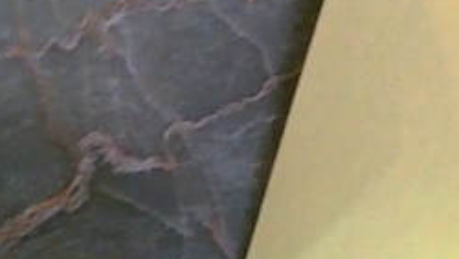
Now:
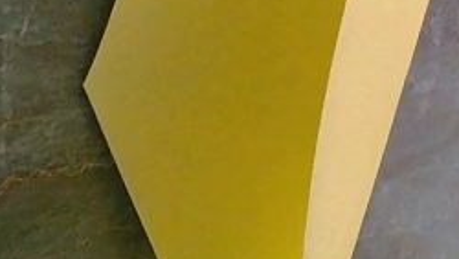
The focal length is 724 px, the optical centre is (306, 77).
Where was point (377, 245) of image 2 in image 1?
out of view
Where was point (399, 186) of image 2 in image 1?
out of view
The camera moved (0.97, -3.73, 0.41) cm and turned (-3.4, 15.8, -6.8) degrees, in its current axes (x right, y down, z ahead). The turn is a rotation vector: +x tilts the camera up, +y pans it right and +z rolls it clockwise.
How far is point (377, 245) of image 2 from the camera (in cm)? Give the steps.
Match in image 1: out of view, so can't triangulate
Depth: about 23.9 cm
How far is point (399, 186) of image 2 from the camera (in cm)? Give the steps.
Match in image 1: out of view, so can't triangulate
Depth: about 24.0 cm
